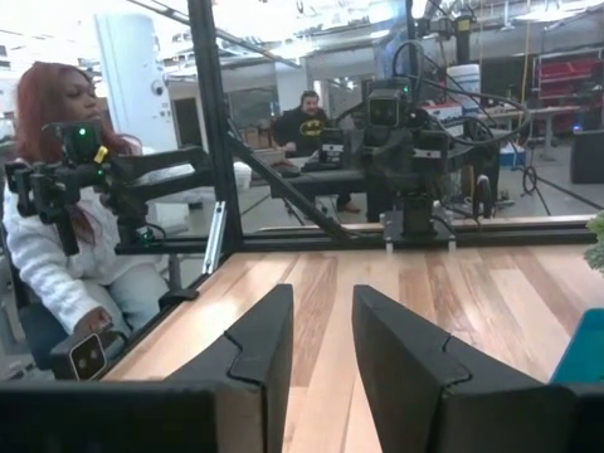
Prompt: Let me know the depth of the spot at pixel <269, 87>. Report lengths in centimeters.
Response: 417.7 cm.

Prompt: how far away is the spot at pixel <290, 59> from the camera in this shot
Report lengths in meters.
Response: 4.109 m.

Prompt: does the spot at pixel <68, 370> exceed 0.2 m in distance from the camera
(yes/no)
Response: Yes.

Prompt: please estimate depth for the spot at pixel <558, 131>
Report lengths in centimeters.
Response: 370.1 cm.

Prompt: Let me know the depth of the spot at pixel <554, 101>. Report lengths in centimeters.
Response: 365.9 cm.

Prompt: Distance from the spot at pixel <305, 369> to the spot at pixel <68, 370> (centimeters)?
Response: 24.2 cm.

